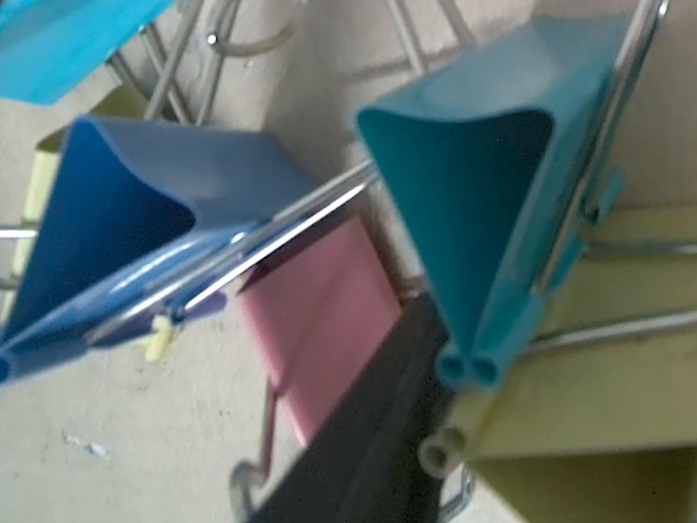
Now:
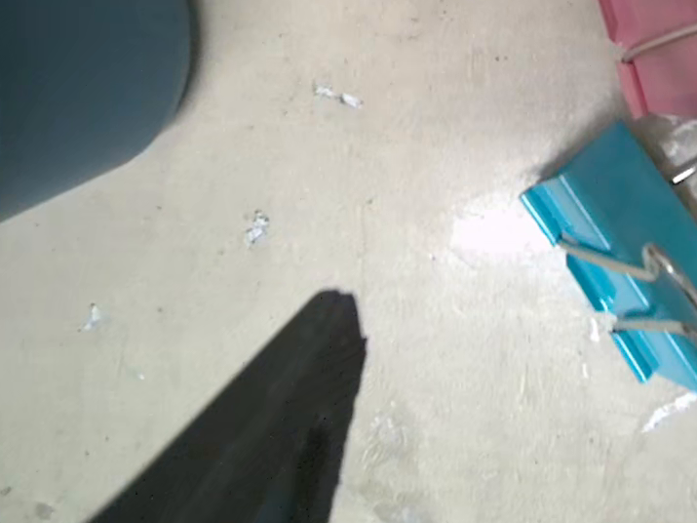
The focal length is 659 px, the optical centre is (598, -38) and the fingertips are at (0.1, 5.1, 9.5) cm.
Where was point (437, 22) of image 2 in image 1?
[160, 374]
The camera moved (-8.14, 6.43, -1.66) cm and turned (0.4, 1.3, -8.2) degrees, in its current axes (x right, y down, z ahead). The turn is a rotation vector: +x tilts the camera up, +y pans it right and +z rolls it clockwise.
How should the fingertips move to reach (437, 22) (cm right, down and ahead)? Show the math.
Same point in image 1: (160, 374)
Lens distortion: small
Corrected for the turn = (160, 374) rotated by (-0.4, -1.3, 8.2) degrees = (80, 318)
Disparity in x = 80 - 437 = -357 px
Pixels from centre = 80 - 598 = -518 px
Depth = (focal length * move right - pixels from centre * move ahead) / disparity = (659 * (-8.14) - (-518) * (-1.66)) / (-357) = (-5364.26 - 859.88) / (-357) = -6224.14 / (-357) = 17.4 cm
Right of the camera = (x - centre x) * depth / focal length = (437 - 598) * 17.4 / 659 = -4.3 cm
Down from the camera = (y - centre y) * depth / focal length = (22 - (-38)) * 17.4 / 659 = 1.6 cm
Offset = (right, down, depth) - fingertips = (-4.3, 1.6, 17.4) - (0.1, 5.1, 9.5) = (-4.4, -3.5, 7.9) cm
Would the fingertips close on that exact spot? no
